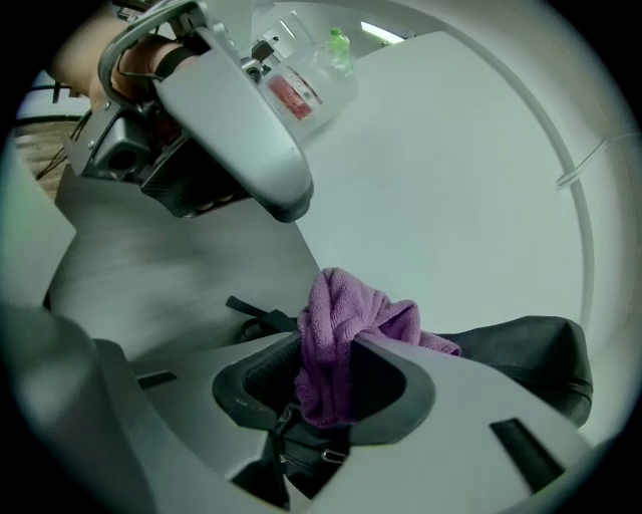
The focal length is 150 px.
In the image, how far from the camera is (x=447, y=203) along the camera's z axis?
0.45 meters

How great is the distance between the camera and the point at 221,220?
38.2 cm

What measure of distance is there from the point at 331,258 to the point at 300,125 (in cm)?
55.2

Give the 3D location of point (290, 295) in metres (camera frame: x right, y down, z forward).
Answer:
(-0.114, 0.123, 0.487)

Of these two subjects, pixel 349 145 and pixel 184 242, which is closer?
pixel 184 242

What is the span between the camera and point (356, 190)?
58.1cm

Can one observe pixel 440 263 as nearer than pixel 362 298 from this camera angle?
No

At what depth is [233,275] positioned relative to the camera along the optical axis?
0.35m

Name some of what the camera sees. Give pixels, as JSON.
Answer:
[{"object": "green cap", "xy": [339, 43]}]

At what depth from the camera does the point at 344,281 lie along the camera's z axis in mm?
108

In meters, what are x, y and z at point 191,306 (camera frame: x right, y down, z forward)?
(-0.266, 0.096, 0.236)

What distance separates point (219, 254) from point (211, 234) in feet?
0.20

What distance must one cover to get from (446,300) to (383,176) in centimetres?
57.1

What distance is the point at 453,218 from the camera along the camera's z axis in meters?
0.46

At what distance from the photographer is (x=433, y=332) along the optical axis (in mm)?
558

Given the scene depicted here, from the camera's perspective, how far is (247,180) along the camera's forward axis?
4.5 cm

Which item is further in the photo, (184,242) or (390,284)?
(390,284)

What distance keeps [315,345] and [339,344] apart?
0.01m
